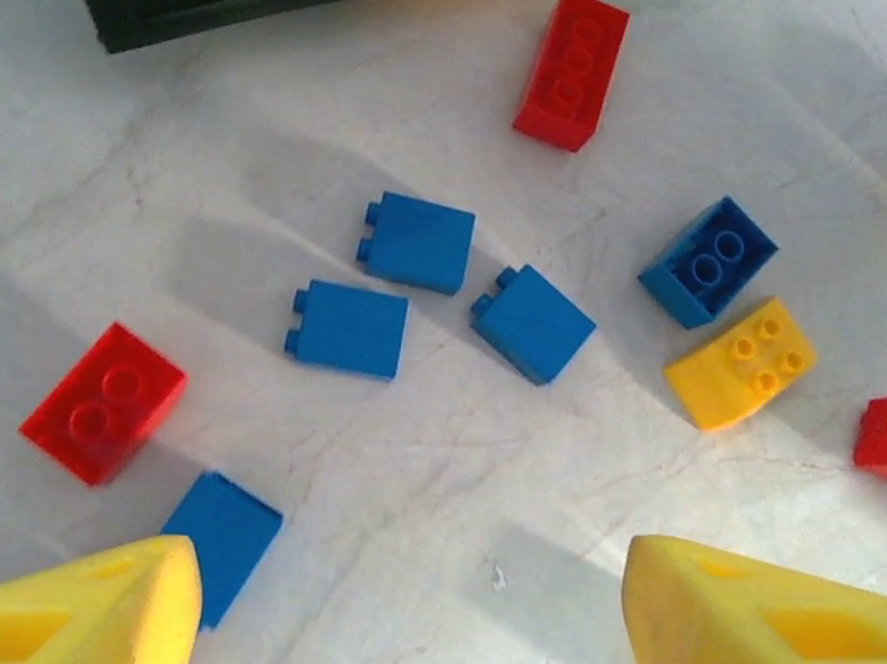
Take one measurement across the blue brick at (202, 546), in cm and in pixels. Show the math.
Physical span ≈ 3.1 cm
Edges: (167, 523), (248, 575)
Span in the image = sqrt((248 - 167)^2 + (575 - 523)^2) = 96 px
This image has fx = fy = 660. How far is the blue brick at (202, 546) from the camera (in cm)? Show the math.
Depth = focal length * physical span / span in the image = 660 * 3.1 / 96 = 21.3 cm
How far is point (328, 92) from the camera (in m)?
0.282
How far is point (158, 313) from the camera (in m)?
0.251
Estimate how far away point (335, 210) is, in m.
0.271
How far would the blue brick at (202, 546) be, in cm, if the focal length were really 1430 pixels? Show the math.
Depth = focal length * physical span / span in the image = 1430 * 3.1 / 96 = 46.2 cm
